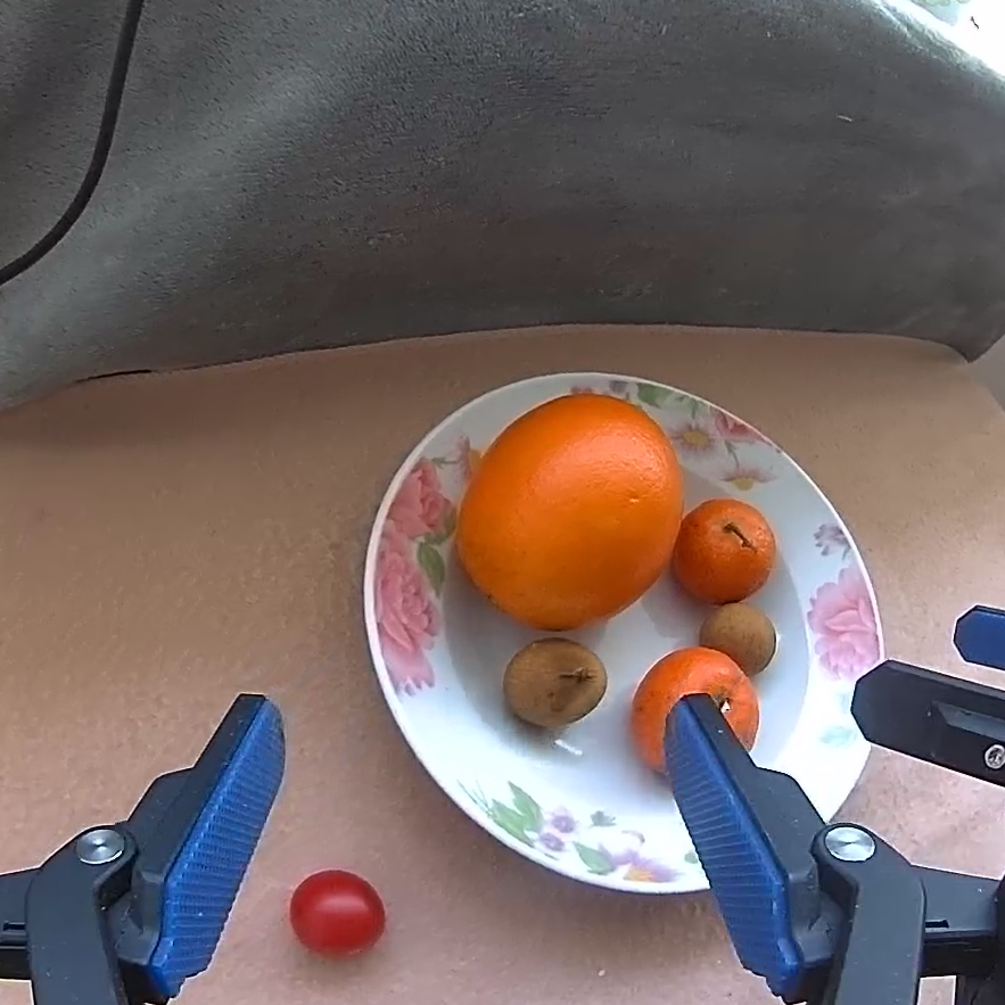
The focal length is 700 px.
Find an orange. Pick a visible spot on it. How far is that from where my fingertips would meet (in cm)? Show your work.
Where the fingertips would meet: at (473, 705), depth ≈ 13.1 cm
Orange: at (567, 519), depth ≈ 18.7 cm
Ahead = object depth - fingertip depth = 18.7 - 13.1 = 5.6 cm
Right of the fingertips ≈ 2.5 cm
Down from the fingertips ≈ -3.6 cm
Straight-line distance = √(ahead² + right² + down²) = √(5.6² + 2.5² + (-3.6)²) = 7.1 cm
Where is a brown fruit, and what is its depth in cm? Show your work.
Location: (554, 683)
Edge pixels: (507, 704), (598, 659)
Size in the image = √((598 - 507)² + (704 - 659)²) = 102 px
Real size ≈ 3.0 cm
Distance from the camera = focal length · real size / size in the image = 700 · 3.0 / 102 = 20.6 cm
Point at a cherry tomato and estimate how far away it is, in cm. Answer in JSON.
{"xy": [339, 914], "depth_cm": 16.0}
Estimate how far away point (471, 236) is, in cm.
21.7
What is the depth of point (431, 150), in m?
0.178
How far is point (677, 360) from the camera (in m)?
0.302
